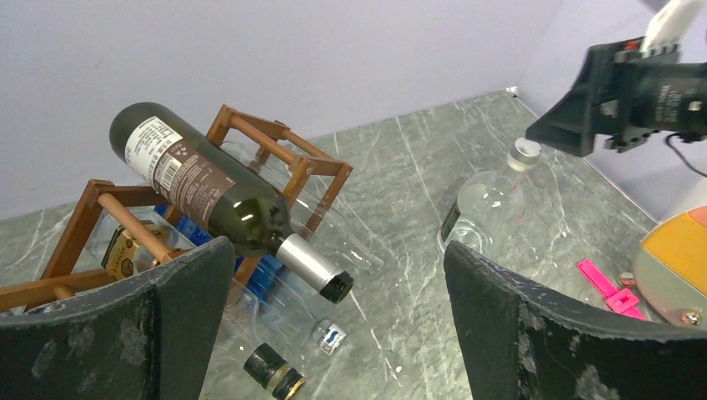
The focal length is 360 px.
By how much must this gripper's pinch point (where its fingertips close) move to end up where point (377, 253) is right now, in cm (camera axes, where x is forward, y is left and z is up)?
(43.2, -4.6, -6.6)

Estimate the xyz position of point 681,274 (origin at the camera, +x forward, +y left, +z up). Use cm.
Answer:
(49.6, -45.9, -10.1)

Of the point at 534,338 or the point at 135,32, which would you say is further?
the point at 135,32

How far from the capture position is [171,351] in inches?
3.71

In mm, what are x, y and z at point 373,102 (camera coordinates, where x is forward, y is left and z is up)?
(743, -44, 205)

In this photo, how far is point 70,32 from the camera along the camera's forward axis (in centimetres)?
42.5

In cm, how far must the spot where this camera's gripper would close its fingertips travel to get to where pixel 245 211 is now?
18.5

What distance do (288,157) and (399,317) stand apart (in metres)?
0.292

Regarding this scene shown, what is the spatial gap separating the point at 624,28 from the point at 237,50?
2.353 feet

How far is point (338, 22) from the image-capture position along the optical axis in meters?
0.572

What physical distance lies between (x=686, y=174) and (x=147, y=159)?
0.877 meters

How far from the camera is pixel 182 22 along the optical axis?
47.2 cm

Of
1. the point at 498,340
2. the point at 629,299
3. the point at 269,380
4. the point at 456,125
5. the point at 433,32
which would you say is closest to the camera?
the point at 498,340

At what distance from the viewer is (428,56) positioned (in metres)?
0.715

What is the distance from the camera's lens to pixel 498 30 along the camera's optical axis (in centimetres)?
74.9

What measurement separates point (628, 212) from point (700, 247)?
25.0 centimetres

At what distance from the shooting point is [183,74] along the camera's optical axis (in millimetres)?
524

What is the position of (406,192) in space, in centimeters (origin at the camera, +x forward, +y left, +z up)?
(66.6, -9.9, 1.9)

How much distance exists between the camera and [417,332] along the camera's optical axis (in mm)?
512

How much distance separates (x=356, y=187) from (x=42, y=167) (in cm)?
48.7

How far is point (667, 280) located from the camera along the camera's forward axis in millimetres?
514

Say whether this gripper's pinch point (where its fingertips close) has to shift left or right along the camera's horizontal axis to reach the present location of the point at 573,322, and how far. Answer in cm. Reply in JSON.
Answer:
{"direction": "right", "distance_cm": 4.9}

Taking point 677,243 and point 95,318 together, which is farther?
point 677,243

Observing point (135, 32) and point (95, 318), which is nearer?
point (95, 318)

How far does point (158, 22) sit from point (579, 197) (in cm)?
77.3

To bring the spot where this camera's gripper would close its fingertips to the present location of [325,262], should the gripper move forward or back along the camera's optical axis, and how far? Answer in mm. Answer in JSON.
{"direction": "forward", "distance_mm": 159}

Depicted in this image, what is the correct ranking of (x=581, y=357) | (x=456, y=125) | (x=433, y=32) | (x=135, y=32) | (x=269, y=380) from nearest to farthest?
(x=581, y=357), (x=269, y=380), (x=135, y=32), (x=433, y=32), (x=456, y=125)
